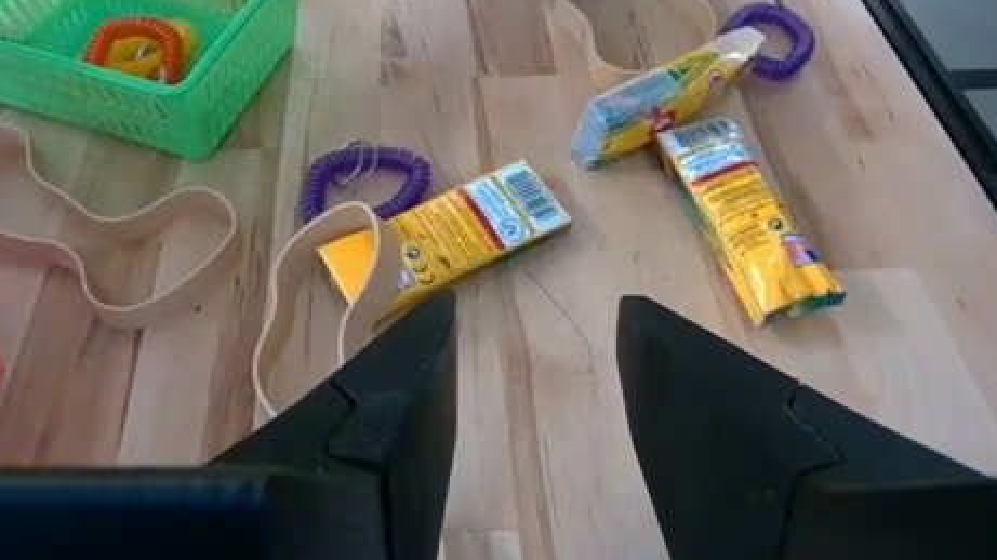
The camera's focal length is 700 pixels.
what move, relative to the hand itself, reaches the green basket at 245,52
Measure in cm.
10.9cm to the left, then 1.7cm up, then 21.0cm forward.
